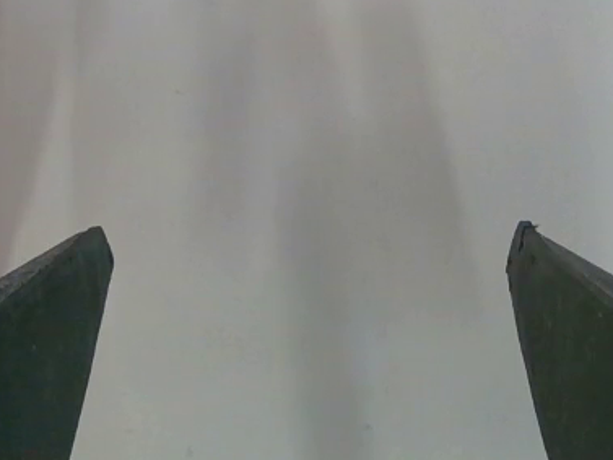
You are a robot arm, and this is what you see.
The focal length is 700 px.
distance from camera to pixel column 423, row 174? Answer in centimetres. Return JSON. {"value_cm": 24.4}
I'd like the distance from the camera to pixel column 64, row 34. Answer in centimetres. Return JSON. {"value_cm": 29.6}
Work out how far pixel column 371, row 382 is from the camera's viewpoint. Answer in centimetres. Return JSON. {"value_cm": 22.1}
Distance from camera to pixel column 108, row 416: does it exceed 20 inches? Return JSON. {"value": false}
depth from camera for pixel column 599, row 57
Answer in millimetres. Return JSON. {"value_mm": 250}
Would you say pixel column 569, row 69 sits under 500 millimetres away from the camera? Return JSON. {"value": true}
